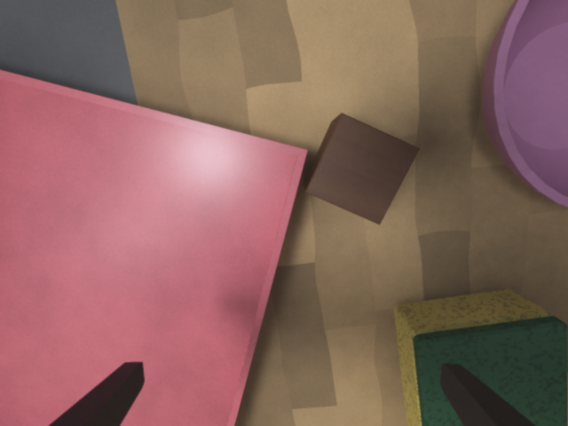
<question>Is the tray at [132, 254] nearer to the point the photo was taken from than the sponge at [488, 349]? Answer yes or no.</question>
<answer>no</answer>
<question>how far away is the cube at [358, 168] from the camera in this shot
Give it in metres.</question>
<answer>It's about 0.103 m away.</answer>
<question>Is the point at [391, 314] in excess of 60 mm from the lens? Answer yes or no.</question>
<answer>yes</answer>
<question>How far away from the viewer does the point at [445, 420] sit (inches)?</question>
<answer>Estimated at 4.8 in.</answer>
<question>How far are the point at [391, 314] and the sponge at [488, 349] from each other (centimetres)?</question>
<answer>I'd say 4.1 cm.</answer>
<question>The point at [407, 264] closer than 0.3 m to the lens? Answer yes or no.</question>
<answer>yes</answer>
